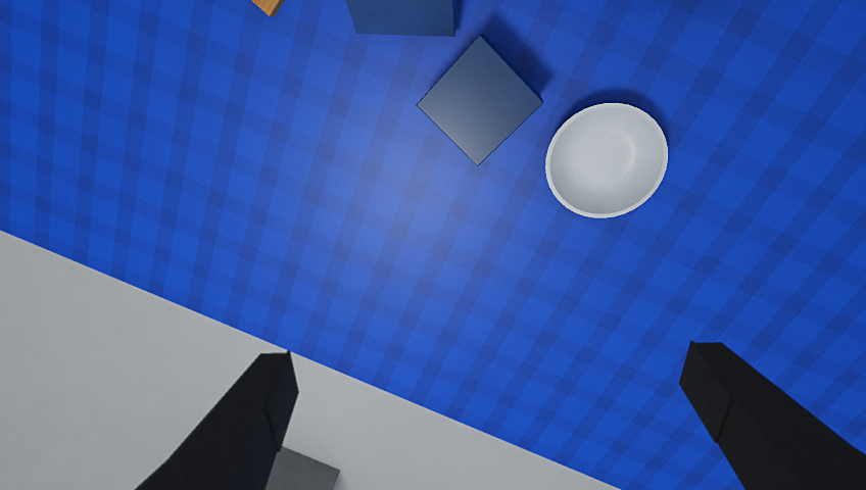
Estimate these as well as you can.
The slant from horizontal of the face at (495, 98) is 0°.
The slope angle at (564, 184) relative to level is 51°.
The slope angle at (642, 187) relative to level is 57°.
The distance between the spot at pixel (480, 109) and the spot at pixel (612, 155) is 10.6 centimeters.
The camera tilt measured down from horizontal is 65°.
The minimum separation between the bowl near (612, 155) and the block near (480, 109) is 2.2 centimeters.
